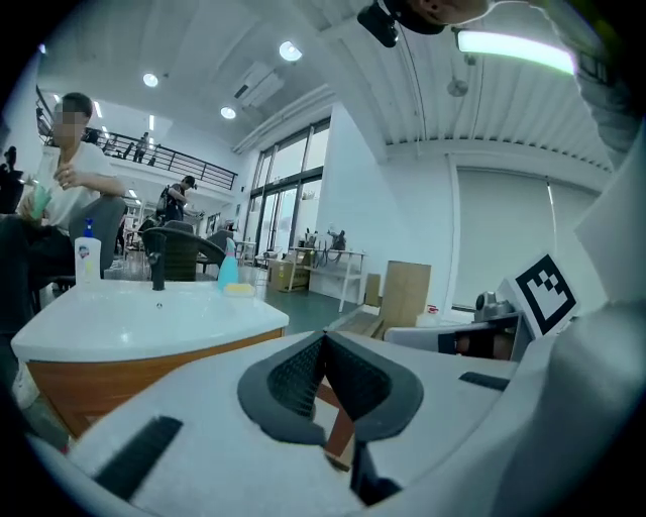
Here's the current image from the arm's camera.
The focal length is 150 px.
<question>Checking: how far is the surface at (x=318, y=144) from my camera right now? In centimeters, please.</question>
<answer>Maybe 352 centimeters.</answer>
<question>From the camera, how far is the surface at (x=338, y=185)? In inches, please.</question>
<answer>Roughly 107 inches from the viewpoint.</answer>
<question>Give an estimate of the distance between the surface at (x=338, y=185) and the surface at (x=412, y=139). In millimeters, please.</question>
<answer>1492 millimeters</answer>
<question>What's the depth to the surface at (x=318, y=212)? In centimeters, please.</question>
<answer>I'd estimate 292 centimeters.</answer>
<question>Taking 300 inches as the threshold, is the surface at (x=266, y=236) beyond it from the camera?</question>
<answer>Nope.</answer>
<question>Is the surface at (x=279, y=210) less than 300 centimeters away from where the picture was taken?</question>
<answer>Nope.</answer>
